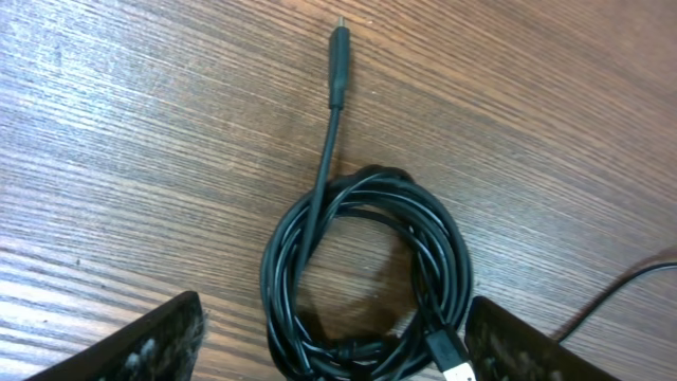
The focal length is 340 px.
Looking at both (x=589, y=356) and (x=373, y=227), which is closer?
(x=373, y=227)

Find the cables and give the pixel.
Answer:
(439,259)

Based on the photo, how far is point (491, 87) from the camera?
0.570 feet

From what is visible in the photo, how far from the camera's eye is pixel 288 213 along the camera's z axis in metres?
0.14

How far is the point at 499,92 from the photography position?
0.17 meters

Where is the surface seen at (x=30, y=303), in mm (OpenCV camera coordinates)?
(-120, 43, 132)

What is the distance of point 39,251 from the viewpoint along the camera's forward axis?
132mm

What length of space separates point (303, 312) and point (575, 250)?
0.513ft

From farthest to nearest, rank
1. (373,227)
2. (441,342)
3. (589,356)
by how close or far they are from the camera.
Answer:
(589,356) > (373,227) > (441,342)

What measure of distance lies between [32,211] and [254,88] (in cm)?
9.8

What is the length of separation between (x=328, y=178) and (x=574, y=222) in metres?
0.14

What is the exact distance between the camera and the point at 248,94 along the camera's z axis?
146mm

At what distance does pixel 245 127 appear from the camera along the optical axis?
0.482ft

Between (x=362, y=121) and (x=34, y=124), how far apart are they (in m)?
0.13

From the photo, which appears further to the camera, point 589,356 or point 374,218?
point 589,356

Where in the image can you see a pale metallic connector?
[461, 373]

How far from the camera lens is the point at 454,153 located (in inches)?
6.73

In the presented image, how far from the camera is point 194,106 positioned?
5.58 inches

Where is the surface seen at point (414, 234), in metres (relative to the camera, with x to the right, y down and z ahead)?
(0.035, 0.020, 0.159)
